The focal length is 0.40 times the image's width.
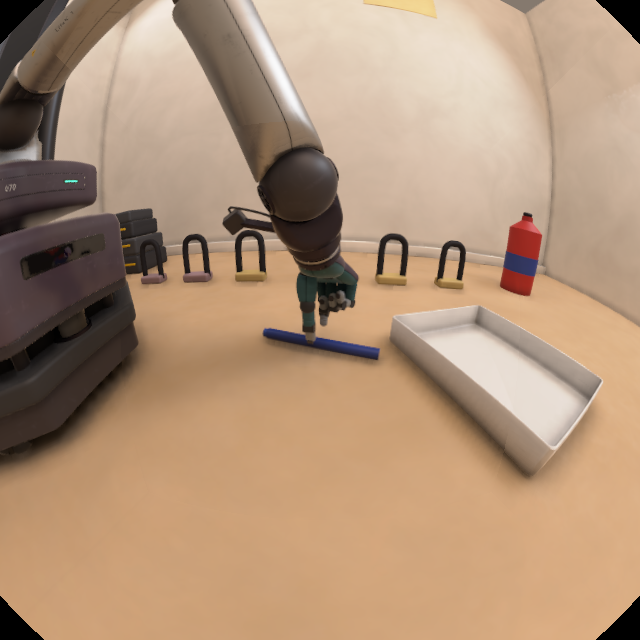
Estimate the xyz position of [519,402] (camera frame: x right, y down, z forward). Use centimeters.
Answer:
(29.3, 12.1, 27.9)

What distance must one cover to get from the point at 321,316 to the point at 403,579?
0.387 metres

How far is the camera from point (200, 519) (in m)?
0.156

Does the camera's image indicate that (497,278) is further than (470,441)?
Yes

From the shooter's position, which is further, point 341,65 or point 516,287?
point 341,65

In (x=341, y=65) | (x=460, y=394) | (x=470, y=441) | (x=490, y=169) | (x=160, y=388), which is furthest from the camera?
(x=490, y=169)

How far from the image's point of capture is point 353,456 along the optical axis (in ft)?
0.769

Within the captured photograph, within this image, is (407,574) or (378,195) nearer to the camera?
(407,574)

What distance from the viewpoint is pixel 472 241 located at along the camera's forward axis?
1351mm

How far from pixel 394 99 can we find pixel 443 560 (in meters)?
1.724

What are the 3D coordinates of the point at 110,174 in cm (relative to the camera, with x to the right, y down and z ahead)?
(-146.7, -101.9, 114.1)

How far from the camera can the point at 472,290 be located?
79.8 centimetres

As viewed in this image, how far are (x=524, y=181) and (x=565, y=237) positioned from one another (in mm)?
480

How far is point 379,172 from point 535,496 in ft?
4.793

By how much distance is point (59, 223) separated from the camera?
0.166 meters

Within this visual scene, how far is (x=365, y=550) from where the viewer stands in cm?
14.1

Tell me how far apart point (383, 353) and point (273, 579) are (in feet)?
1.188

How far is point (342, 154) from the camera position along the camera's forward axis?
117.7 centimetres

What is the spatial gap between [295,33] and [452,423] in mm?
1939

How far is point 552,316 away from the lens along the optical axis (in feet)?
1.983

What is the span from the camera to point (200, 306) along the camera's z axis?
0.598 metres

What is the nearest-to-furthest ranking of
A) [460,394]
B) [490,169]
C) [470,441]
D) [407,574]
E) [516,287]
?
1. [407,574]
2. [470,441]
3. [460,394]
4. [516,287]
5. [490,169]

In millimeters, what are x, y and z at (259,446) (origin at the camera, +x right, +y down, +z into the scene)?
(-64, 134, 242)
